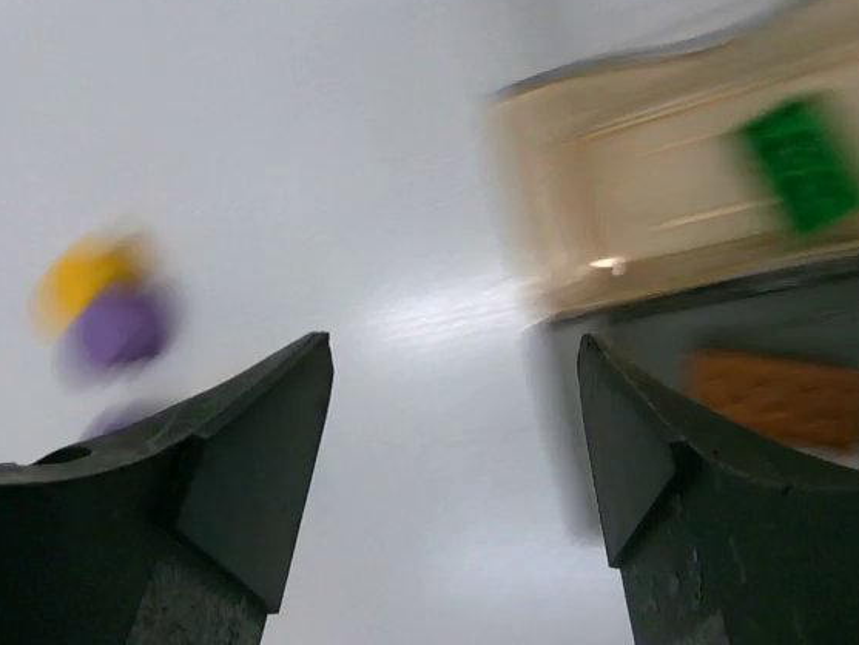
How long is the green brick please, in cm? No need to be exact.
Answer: 5
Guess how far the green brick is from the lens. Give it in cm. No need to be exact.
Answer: 23
